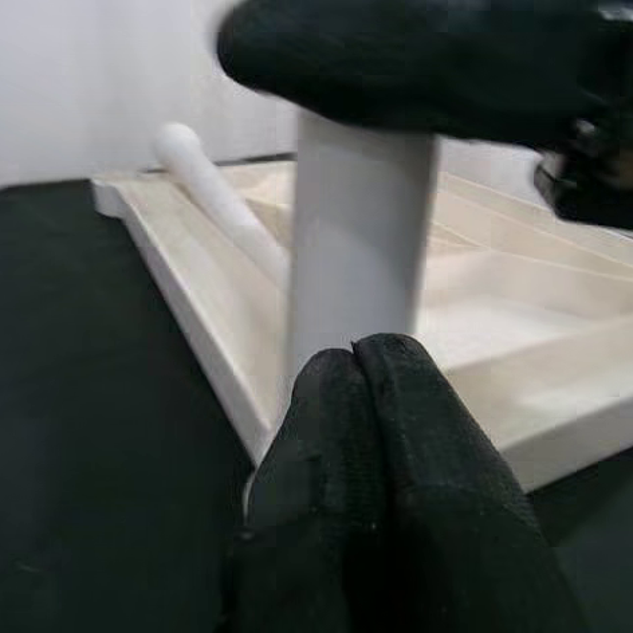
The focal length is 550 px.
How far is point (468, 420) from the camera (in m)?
0.07
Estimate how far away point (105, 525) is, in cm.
19.8
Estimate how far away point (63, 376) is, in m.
0.27
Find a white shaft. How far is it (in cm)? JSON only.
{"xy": [365, 184], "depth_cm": 12.9}
